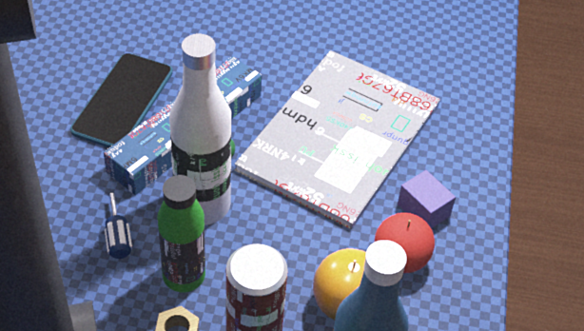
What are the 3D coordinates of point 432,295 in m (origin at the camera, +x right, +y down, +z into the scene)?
(0.141, 0.130, 1.004)

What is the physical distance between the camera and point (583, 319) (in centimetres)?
179.9

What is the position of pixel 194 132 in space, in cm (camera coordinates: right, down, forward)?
(-9.2, -3.1, 93.5)

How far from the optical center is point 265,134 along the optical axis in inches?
43.88

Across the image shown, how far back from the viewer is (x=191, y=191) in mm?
895

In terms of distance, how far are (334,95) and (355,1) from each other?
185 millimetres

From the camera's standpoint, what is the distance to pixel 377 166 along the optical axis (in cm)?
109.3

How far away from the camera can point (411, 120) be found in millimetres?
1140

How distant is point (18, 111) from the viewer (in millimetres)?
510

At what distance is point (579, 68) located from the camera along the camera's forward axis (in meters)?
2.21

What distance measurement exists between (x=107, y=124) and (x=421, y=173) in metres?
0.36

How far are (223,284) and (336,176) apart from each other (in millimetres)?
179

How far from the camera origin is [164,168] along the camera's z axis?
108.0cm

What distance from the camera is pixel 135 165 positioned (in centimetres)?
104.5

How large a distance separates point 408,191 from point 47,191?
38.6cm

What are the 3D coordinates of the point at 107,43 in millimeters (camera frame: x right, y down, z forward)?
(-227, -150, 1212)
